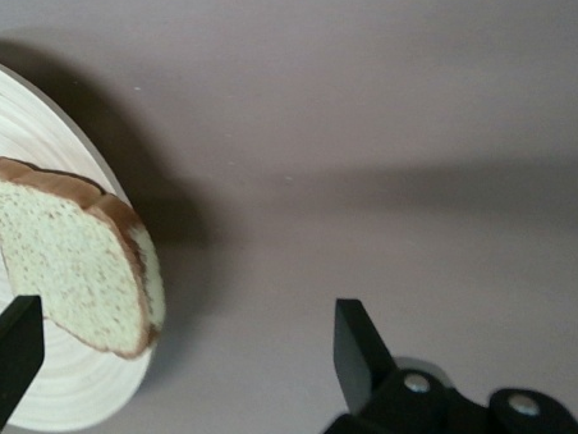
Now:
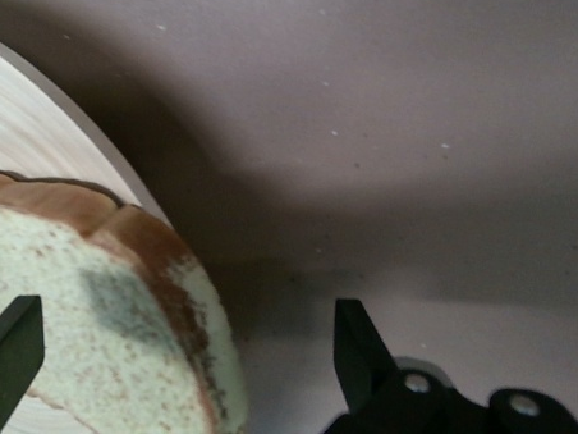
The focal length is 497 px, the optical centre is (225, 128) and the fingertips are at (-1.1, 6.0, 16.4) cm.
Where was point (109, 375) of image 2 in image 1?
[85, 291]
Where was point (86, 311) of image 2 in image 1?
[77, 252]
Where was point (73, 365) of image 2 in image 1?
[61, 287]
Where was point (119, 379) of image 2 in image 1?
[92, 293]
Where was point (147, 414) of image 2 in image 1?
[106, 313]
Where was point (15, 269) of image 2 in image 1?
[30, 225]
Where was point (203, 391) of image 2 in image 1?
[141, 297]
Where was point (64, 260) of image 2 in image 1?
[68, 221]
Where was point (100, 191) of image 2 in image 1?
[91, 183]
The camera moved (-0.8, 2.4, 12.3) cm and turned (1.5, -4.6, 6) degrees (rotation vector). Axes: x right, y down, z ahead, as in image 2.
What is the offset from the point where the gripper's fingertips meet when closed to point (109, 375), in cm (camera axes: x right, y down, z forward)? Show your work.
Same point in image 1: (85, 291)
Lens distortion: small
Corrected for the turn = (85, 291) rotated by (-1.5, 4.6, -6) degrees = (144, 314)
Parallax in y = 314 − 375 = -61 px
Pixels from centre = 314 − 128 = 186 px
Depth = (focal length × move down − pixels from centre × move ahead) ÷ parallax = (497 × 2.4 − 186 × 12.3) ÷ (-61) = (1192.8 − 2287.8) ÷ (-61) = -1095 ÷ (-61) = 18.0 cm
Right of the camera = (x − centre x) × depth ÷ focal length = (109 − 225) × 18.0 ÷ 497 = -4.2 cm
Down from the camera = (y − centre y) × depth ÷ focal length = (375 − 128) × 18.0 ÷ 497 = 8.9 cm
From the fingertips = (right, down, depth) − fingertips = (-4.2, 8.9, 18.0) − (-1.1, 6.0, 16.4) = (-3.1, 2.9, 1.6) cm
Between the fingers? no
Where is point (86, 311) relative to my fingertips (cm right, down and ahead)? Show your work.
Same point in image 1: (77, 252)
Lens distortion: small
Corrected for the turn = (77, 252) rotated by (-1.5, 4.6, -6) degrees = (133, 276)
Parallax in x = 133 − 86 = 47 px
Pixels from centre = 133 − 225 = -92 px
Depth = (focal length × move right − pixels from centre × move ahead) ÷ parallax = (497 × (-0.8) − (-92) × 12.3) ÷ 47 = (-397.6 − (-1131.6)) ÷ 47 = 734 ÷ 47 = 15.6 cm
Right of the camera = (x − centre x) × depth ÷ focal length = (86 − 225) × 15.6 ÷ 497 = -4.4 cm
Down from the camera = (y − centre y) × depth ÷ focal length = (311 − 128) × 15.6 ÷ 497 = 5.7 cm
From the fingertips = (right, down, depth) − fingertips = (-4.4, 5.7, 15.6) − (-1.1, 6.0, 16.4) = (-3.3, -0.3, -0.8) cm
Between the fingers? maybe
